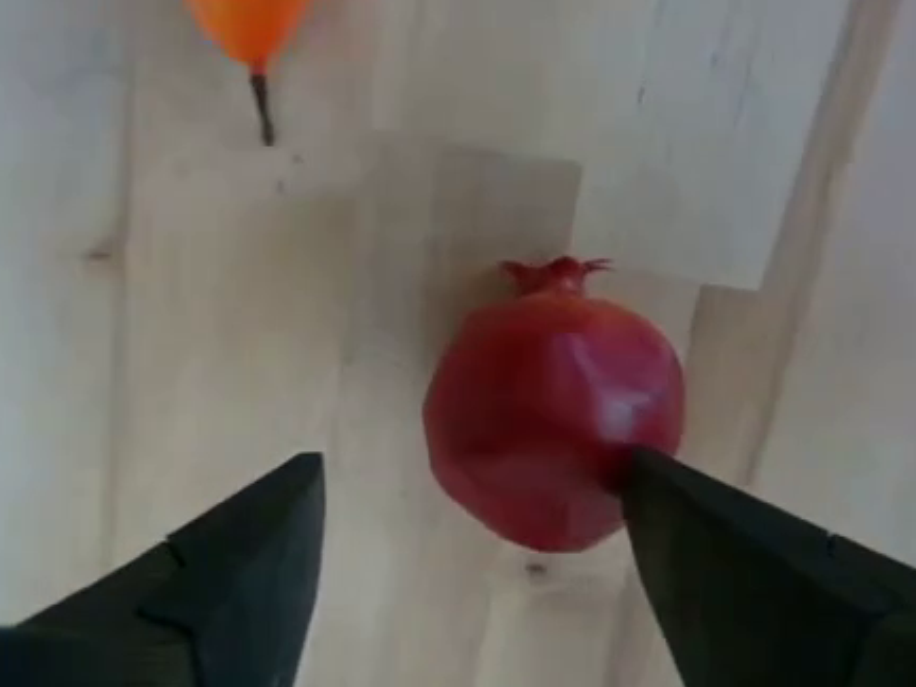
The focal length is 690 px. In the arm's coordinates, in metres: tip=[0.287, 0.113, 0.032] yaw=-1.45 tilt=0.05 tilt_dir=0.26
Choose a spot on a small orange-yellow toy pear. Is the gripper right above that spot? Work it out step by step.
Small orange-yellow toy pear: pixel (255, 26)
Spot straight below the gripper: (487, 487)
Gap right in the image ≈ -0.037 m
Gap up in the image ≈ 0.070 m
Image right, in the arm's axes = (cos(yaw), sin(yaw)) = (cos(-1.45), sin(-1.45)) = (0.121, -0.993)
Image up, in the arm's axes = (-sin(yaw), cos(yaw)) = (0.993, 0.121)
Move = gap right * image right + gap up * image up = -0.037 * (0.121, -0.993) + 0.070 * (0.993, 0.121) = (0.065, 0.045) m
Goal = tip + move = (0.287, 0.113) + (0.065, 0.045) = (0.352, 0.158) m
Distance to move = sqrt(0.065^2 + 0.045^2) = 0.079 m
Lined up (within 0.02 m)? 0.079 >= 0.02, so no
